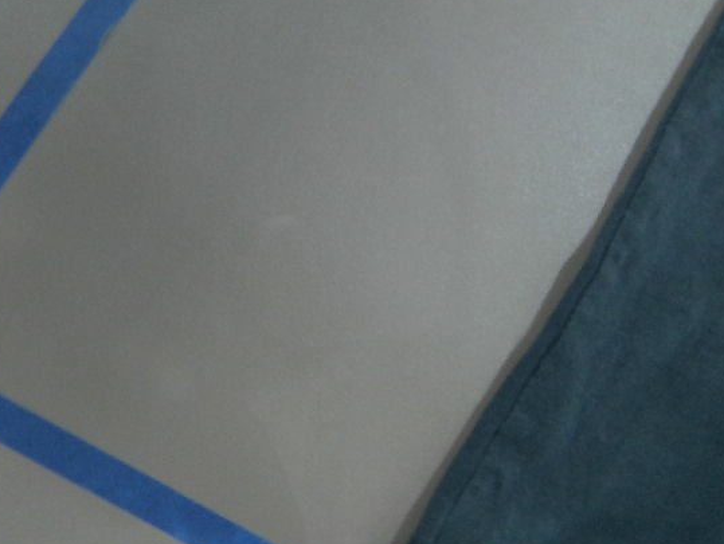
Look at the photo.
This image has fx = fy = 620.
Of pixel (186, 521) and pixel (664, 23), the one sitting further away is pixel (664, 23).
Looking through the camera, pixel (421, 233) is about 17.1 cm away.
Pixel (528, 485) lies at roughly 16.6 cm from the camera.
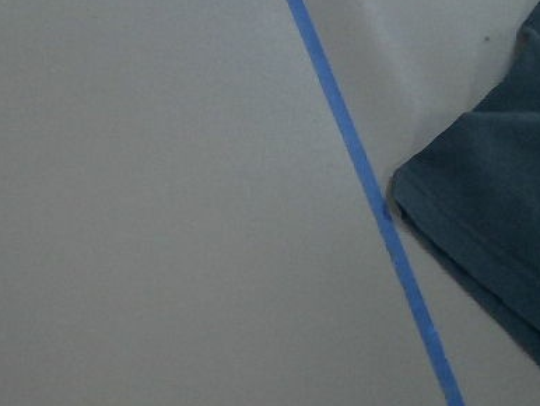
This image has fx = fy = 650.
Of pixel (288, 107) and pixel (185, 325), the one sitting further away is pixel (288, 107).
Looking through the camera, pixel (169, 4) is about 42.2 cm away.
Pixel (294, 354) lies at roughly 35.7 cm from the camera.
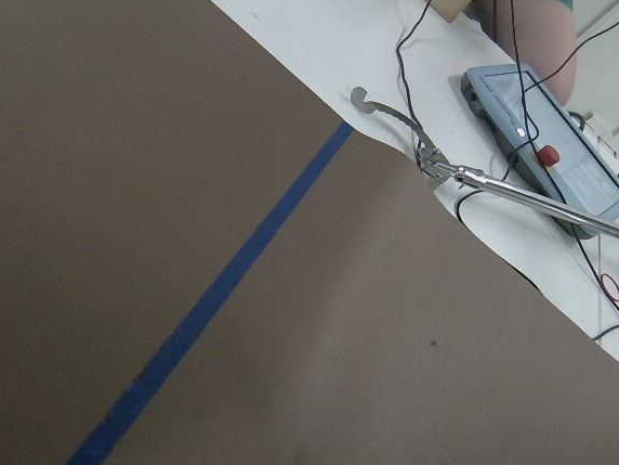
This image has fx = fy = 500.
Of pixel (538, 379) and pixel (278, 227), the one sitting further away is pixel (538, 379).
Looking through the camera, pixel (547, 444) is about 30.9 cm away.
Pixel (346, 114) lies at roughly 56.7 cm from the camera.
